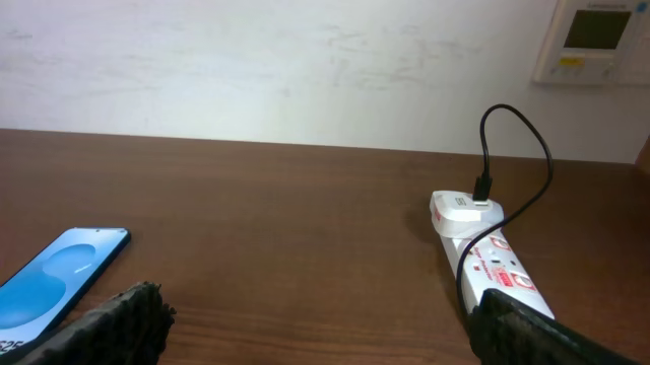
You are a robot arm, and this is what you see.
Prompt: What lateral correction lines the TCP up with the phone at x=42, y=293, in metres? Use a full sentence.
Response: To line the gripper up with the phone at x=42, y=293, it needs to move 0.251 metres left.

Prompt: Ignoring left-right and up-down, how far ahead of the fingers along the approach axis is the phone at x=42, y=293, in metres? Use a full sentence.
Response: The approach depth from the fingertips to the phone at x=42, y=293 is about 0.150 metres.

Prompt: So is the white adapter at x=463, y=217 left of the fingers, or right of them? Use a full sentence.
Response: The side of the gripper that the white adapter at x=463, y=217 is on is the right.

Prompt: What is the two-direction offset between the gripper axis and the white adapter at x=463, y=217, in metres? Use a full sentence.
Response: The in-plane displacement from the gripper axis to the white adapter at x=463, y=217 amounts to 0.146 metres right and 0.106 metres down.

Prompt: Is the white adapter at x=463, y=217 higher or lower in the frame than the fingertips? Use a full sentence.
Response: The white adapter at x=463, y=217 is higher in the frame.

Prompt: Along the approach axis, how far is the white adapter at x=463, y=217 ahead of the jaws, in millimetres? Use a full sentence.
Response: Measured along the approach axis, the fingertips are short of the white adapter at x=463, y=217 by 227 millimetres.

